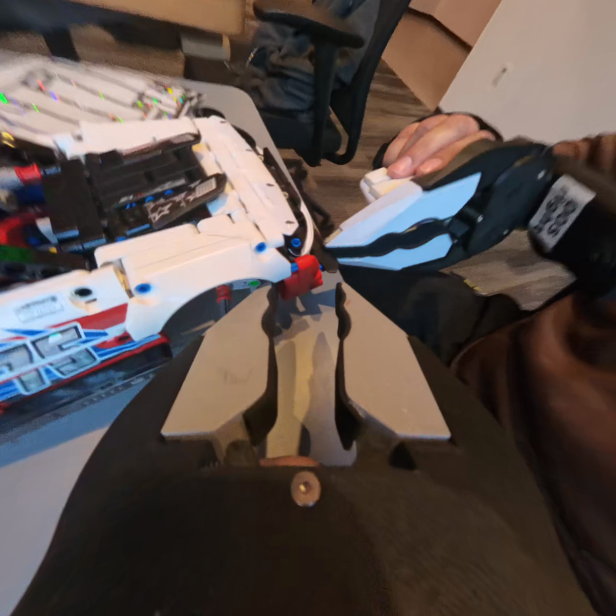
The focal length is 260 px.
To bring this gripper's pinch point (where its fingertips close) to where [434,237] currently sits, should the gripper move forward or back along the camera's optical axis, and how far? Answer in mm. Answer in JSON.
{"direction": "forward", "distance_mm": 28}

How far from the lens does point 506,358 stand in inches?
10.94

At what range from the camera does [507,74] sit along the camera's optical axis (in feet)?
6.296

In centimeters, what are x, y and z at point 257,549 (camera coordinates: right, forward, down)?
(-0.8, 4.2, 4.0)

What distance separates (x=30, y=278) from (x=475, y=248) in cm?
25.8

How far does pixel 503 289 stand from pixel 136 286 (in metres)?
1.701

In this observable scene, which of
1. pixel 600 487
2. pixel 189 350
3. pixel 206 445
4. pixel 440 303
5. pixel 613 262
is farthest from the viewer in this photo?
pixel 440 303

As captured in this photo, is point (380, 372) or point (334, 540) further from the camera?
point (380, 372)

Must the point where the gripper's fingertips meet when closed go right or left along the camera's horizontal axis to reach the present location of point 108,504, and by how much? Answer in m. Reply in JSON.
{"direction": "left", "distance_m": 0.039}

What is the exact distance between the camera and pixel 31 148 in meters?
0.114

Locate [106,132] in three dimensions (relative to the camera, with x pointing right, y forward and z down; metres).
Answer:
(-0.098, 0.126, -0.086)

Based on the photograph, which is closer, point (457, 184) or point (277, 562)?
point (277, 562)

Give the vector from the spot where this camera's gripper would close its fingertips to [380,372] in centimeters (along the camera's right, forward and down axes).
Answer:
(2.3, -7.3, 3.5)

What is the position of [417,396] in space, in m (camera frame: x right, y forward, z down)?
(0.031, 0.072, 0.025)

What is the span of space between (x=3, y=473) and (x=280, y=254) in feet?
0.518

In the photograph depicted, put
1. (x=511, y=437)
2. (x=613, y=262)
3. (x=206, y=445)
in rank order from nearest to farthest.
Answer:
(x=206, y=445), (x=613, y=262), (x=511, y=437)

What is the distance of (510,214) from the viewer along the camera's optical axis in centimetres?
18.6

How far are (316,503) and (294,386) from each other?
0.121 m

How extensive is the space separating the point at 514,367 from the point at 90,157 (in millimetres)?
367

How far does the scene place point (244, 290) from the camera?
143 millimetres

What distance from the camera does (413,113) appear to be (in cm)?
232.5

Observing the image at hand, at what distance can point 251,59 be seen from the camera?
0.780 m

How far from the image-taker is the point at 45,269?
91mm

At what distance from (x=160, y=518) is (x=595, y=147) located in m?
0.459

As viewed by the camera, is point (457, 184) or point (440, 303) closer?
point (457, 184)

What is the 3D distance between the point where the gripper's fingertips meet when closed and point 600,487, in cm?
25.7

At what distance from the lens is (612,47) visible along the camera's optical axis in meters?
1.461
